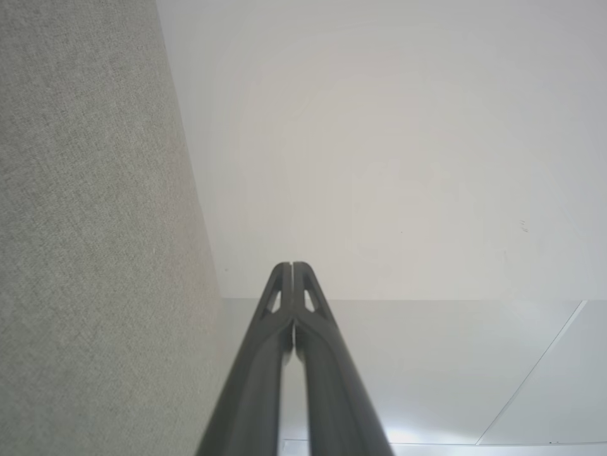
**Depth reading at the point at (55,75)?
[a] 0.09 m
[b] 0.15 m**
[b]

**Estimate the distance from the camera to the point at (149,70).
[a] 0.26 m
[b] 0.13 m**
[a]

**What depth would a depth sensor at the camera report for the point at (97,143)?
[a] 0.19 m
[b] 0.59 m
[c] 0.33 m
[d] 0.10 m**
[a]

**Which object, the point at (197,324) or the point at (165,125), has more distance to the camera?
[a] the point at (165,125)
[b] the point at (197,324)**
[b]

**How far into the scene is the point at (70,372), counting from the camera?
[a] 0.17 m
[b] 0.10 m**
[a]

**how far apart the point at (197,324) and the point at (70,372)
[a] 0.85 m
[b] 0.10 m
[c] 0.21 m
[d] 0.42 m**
[c]

